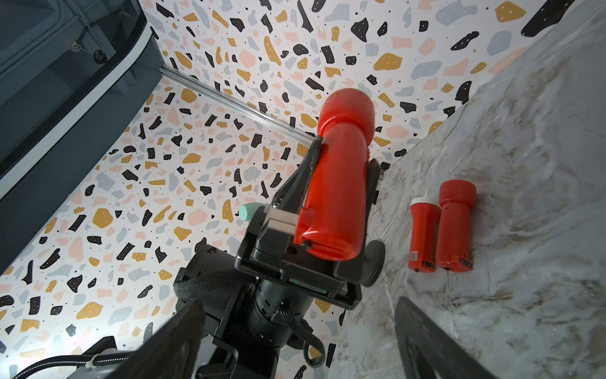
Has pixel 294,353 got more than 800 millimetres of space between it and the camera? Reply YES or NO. NO
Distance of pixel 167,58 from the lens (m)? 0.811 metres, roughly.
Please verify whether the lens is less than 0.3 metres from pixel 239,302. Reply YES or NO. YES
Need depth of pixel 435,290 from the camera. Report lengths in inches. Estimated at 12.6 inches.
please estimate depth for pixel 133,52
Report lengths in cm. About 177.8 centimetres from the camera.
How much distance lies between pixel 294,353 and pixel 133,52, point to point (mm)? They're about 2348 millimetres apart.
